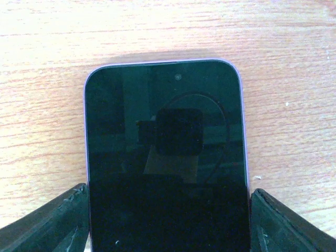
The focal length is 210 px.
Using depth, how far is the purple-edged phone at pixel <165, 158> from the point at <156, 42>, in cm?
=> 5.8 cm
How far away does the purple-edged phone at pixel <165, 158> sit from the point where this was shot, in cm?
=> 8.9 cm
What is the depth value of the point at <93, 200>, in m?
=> 0.089 m
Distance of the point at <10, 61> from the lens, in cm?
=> 10.1 cm
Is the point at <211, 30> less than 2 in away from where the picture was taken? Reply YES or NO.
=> NO
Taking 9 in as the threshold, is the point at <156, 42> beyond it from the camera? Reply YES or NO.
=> NO
